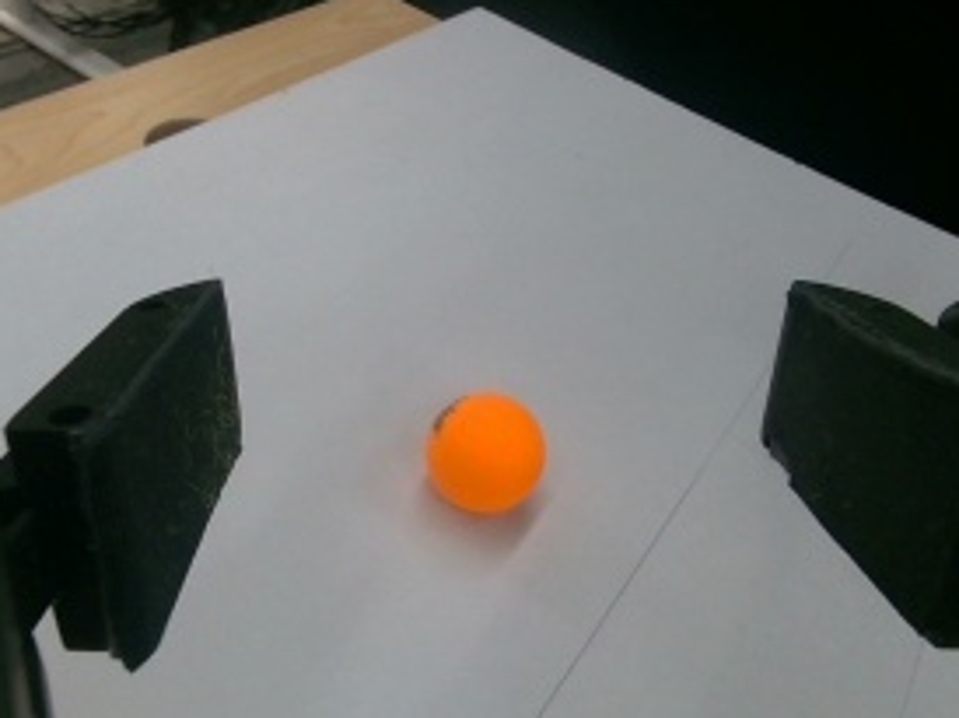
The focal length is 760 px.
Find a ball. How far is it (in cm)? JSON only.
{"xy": [484, 453], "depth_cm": 24.0}
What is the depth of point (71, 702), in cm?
20.2
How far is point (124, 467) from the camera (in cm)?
7.5
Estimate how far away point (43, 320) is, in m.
0.289
